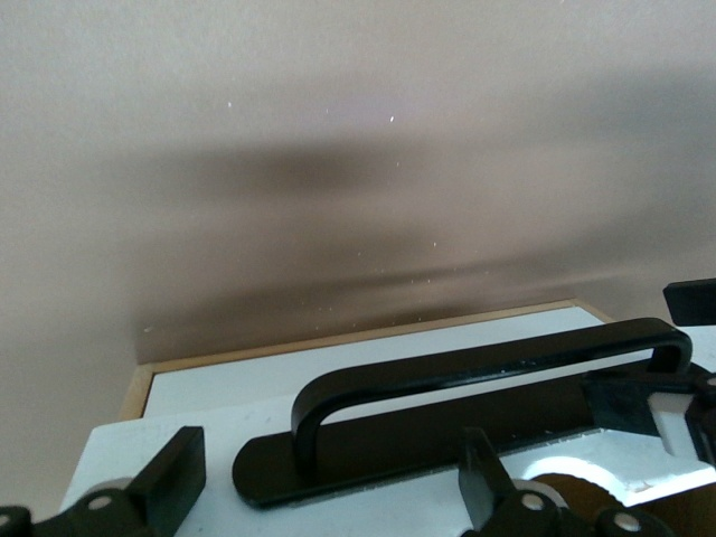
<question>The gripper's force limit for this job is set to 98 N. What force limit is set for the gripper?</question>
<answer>The gripper's force limit is set to 98 N.</answer>
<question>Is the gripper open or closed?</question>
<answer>Open</answer>
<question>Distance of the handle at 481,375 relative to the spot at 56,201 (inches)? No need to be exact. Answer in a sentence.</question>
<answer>Going straight from the spot at 56,201 to the handle at 481,375 covers 9 inches.</answer>
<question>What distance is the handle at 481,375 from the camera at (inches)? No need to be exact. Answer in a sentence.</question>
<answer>The handle at 481,375 is at a depth of 6 inches.</answer>
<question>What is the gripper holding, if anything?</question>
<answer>The gripper doesn't appear to be holding anything.</answer>
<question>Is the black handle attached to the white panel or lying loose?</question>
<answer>Attached to the panel</answer>
